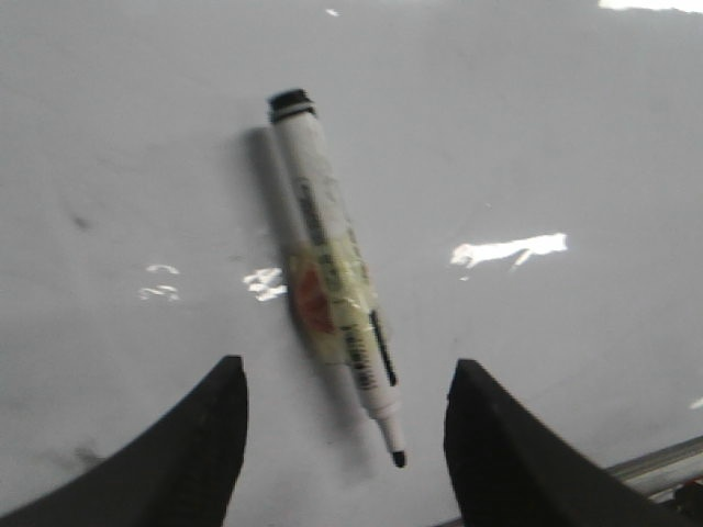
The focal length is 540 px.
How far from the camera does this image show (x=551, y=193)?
252mm

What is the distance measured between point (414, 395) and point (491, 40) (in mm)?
156

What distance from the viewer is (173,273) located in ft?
0.601

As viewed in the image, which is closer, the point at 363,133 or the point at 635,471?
the point at 363,133

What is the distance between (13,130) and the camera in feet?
0.540

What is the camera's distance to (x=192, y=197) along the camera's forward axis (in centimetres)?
18.6

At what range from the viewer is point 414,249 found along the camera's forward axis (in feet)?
0.729

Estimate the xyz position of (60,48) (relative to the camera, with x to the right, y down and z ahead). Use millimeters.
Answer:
(-90, -60, 170)

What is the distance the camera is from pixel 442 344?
228 mm

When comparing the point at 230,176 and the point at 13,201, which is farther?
the point at 230,176

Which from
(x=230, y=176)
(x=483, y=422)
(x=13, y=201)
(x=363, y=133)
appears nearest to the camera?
(x=483, y=422)

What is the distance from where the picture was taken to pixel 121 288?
177mm

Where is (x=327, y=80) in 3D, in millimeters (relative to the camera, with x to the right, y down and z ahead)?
(-9, -61, 206)

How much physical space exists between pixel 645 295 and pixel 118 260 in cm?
24.8

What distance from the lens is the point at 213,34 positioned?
189mm

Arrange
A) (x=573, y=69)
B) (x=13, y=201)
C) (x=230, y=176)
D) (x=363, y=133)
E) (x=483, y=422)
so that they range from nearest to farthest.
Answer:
(x=483, y=422) < (x=13, y=201) < (x=230, y=176) < (x=363, y=133) < (x=573, y=69)

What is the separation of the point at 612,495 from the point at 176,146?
16.0cm

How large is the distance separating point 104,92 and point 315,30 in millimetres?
78

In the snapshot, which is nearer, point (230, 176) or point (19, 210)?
point (19, 210)

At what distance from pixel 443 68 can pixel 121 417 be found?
0.179 metres

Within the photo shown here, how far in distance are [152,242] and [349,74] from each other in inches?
3.81

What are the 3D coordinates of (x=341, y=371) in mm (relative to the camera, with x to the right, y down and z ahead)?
(-4, 50, 209)

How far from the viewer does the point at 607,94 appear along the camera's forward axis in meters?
0.266
